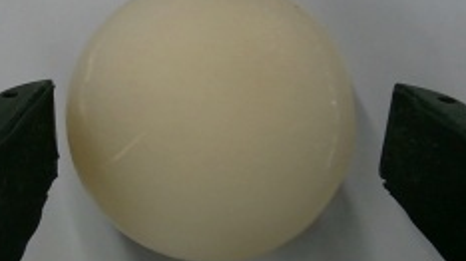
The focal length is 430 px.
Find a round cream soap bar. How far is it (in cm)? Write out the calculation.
Position in the image: (210, 108)
Edges: (68, 120), (353, 120)
Apparent span = 353 − 68 = 285 px
Physical span ≈ 6.5 cm
Depth = focal length × physical span / apparent span = 430 × 6.5 / 285 = 9.8 cm
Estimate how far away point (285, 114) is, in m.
0.093
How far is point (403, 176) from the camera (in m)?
0.085
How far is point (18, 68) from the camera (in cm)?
13.4
